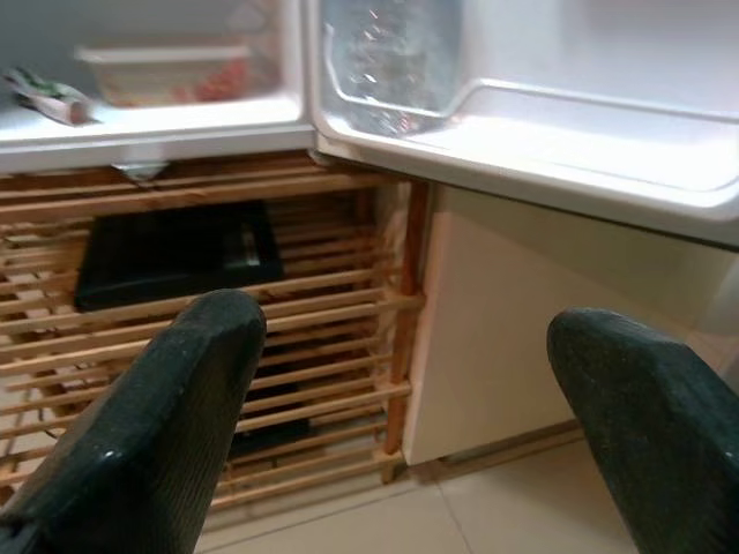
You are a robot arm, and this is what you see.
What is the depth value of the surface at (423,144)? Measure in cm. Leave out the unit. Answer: 36.1
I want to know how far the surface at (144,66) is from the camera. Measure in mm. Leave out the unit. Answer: 533
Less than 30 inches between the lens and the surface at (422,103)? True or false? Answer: True.
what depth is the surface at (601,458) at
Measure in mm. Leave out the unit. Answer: 85
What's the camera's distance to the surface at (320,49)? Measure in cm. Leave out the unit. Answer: 36.3
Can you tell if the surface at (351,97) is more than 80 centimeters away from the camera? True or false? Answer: False.
